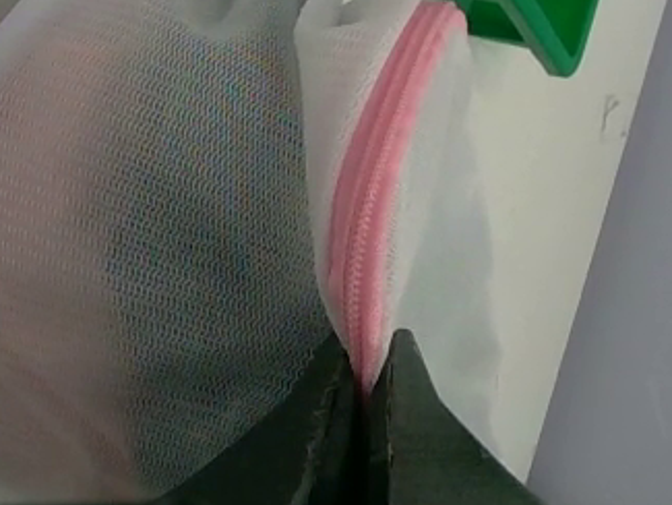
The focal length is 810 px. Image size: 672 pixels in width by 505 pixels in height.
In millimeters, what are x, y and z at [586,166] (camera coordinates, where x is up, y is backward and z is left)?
(77, -699, -224)

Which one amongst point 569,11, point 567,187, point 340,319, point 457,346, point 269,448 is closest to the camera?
point 269,448

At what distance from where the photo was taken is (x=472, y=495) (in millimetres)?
80

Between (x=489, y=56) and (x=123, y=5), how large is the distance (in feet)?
1.133

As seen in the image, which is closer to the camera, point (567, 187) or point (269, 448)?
point (269, 448)

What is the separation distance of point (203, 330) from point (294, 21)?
0.063 m

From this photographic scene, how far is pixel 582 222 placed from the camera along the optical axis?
2.381 feet

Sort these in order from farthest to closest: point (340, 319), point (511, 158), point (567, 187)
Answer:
point (567, 187)
point (511, 158)
point (340, 319)

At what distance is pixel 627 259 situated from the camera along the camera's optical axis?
2.679ft

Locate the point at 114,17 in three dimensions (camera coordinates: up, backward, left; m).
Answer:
(0.047, -0.166, 0.044)

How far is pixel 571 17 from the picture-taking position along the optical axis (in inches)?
16.97

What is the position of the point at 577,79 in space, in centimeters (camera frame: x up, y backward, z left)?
(13.9, -62.8, -19.5)

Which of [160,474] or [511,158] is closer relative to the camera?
[160,474]

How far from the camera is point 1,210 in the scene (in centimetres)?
15.8

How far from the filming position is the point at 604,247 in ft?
2.722

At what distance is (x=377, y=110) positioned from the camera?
132 mm

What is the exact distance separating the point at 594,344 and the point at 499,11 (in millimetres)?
504

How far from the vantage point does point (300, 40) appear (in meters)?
0.151

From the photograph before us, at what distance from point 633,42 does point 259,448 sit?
0.740m

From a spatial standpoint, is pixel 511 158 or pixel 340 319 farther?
pixel 511 158

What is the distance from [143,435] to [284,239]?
0.146ft

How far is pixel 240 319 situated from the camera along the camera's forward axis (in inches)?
6.09

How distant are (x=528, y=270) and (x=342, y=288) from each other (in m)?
0.529
